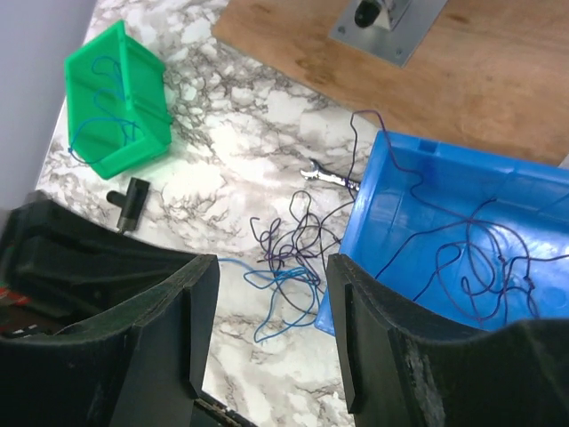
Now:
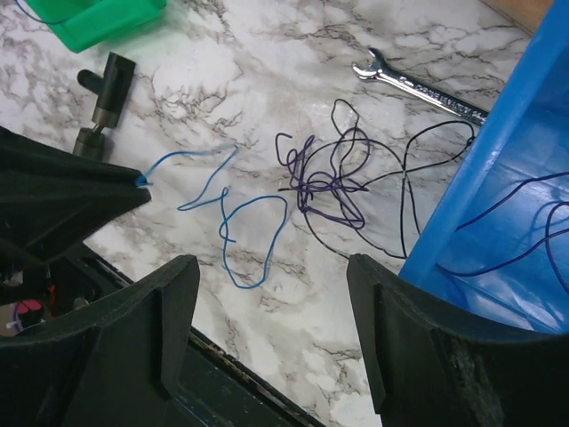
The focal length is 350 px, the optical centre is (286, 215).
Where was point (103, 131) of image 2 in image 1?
[125, 233]
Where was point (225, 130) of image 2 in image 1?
[216, 224]
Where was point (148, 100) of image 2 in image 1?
[159, 207]
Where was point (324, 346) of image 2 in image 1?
[304, 387]
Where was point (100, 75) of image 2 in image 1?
[124, 193]
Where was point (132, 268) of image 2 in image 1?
hidden
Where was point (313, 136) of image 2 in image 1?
[278, 220]
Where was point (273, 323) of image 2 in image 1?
[263, 373]
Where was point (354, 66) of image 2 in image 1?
[301, 171]
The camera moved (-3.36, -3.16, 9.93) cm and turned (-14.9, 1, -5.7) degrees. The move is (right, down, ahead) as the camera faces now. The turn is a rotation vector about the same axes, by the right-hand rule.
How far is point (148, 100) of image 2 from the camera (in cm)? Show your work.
In image 1: (159, 207)
Lens distortion: small
Corrected for the turn = (159, 207) rotated by (14.9, -1, 5.7) degrees = (152, 99)
Shift in x = 152 − 148 = 4 px, too small to triangulate
Estimated depth ≈ 36.6 cm
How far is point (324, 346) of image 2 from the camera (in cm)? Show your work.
In image 1: (304, 387)
Lens distortion: small
Corrected for the turn = (304, 387) rotated by (14.9, -1, 5.7) degrees = (285, 285)
Shift in y = 285 − 346 = -61 px
Pixels from centre = 285 − 215 = 70 px
Depth = (focal length × move down − pixels from centre × move ahead) / shift = (350 × (-3.16) − 70 × 9.93) / (-61) = (-1106 − 695.1) / (-61) = -1801.1 / (-61) = 29.5 cm
